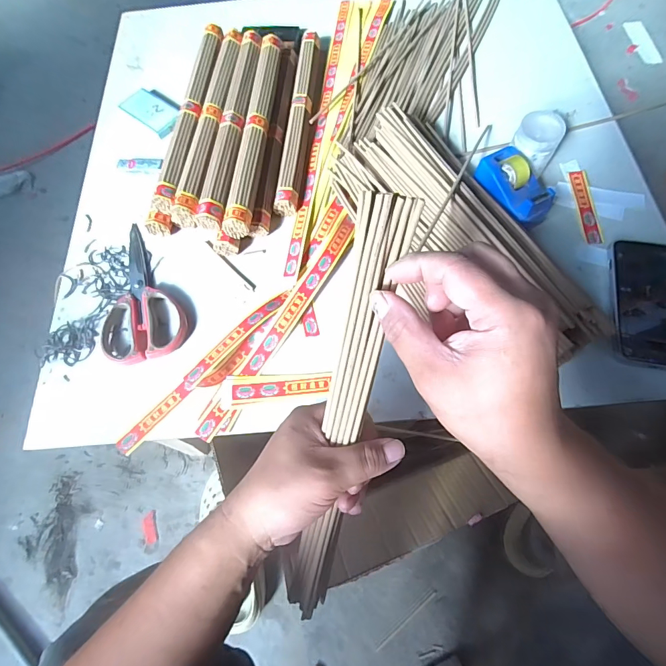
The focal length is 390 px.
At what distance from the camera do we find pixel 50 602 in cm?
74.8

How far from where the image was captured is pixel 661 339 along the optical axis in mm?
426

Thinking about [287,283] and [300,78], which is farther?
[300,78]

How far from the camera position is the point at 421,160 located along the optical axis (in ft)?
1.584

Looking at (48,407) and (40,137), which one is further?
(40,137)

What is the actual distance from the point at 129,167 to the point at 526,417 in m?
0.606

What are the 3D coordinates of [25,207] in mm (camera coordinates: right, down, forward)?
(-884, -361, 1108)

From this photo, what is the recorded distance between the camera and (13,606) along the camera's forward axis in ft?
2.434

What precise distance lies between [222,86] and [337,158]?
20.1 centimetres

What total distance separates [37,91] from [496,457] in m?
1.811

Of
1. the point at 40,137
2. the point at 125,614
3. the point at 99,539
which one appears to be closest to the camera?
the point at 125,614

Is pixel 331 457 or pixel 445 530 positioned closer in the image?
pixel 331 457

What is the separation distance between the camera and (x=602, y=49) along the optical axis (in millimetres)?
1286

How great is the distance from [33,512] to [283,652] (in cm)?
58.4

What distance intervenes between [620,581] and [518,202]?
399 mm

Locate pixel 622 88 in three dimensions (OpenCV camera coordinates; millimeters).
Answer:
(887, -747, 1178)

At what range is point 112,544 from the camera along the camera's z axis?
78.5cm

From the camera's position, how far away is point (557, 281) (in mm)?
422

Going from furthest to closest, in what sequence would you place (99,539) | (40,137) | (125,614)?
(40,137) > (99,539) > (125,614)

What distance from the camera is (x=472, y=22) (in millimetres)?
661

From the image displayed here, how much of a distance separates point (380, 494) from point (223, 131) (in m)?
0.557

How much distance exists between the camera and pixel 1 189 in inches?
43.44

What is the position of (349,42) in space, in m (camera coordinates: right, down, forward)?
(0.028, -0.489, 0.648)
